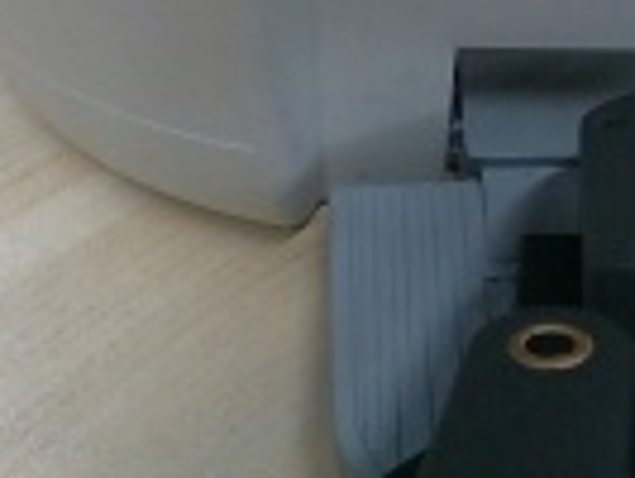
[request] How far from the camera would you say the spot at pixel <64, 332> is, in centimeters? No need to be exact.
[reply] Depth: 12 cm.
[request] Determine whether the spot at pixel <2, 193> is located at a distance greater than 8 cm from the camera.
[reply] yep
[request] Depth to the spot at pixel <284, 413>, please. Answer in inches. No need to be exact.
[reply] Depth: 5 in.
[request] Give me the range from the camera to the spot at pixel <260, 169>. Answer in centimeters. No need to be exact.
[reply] The depth is 11 cm.
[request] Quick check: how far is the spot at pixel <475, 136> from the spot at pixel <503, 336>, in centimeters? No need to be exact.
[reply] Looks like 3 cm.
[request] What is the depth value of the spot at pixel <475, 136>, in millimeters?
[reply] Approximately 102 mm.
